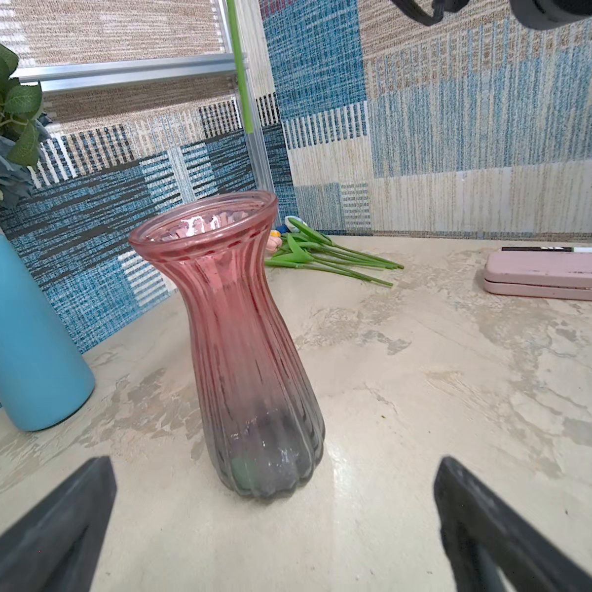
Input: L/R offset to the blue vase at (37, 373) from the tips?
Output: Best guess: 269 millimetres left.
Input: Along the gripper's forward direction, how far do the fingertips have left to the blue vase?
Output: 247 millimetres ahead.
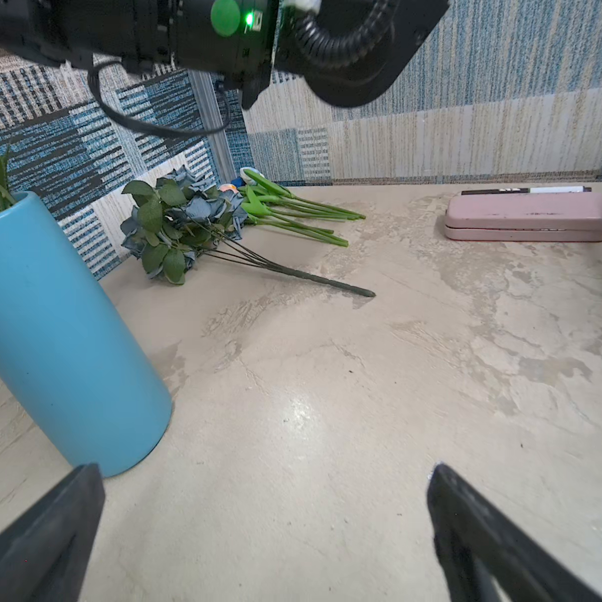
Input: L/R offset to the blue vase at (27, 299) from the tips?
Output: Best guess: 146 millimetres left.
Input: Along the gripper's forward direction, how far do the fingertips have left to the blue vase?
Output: 130 millimetres ahead.
